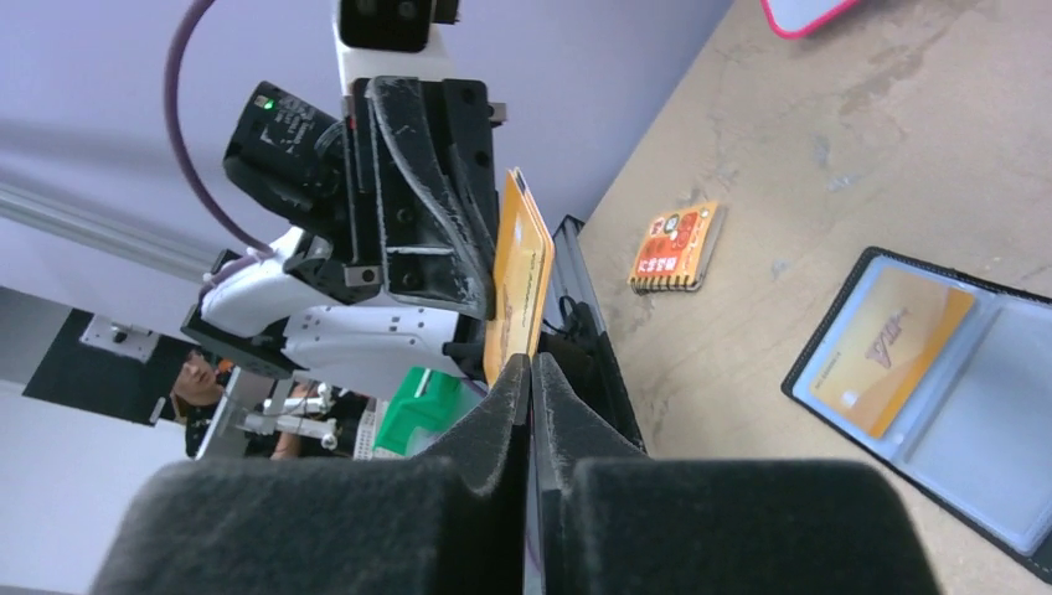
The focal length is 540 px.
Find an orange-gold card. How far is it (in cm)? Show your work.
Pixel: (911, 312)
Edge pixels: (840, 414), (933, 279)
Size in the image = sqrt((933 - 840)^2 + (414 - 279)^2) = 164 px
Real size: about 8.6 cm
Depth = focal length * real size / size in the image = 540 * 8.6 / 164 = 28.3 cm
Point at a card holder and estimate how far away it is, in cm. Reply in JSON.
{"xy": [922, 371], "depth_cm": 26.8}
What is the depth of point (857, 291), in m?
0.316
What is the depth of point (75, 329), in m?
1.060
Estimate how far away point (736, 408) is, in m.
0.382
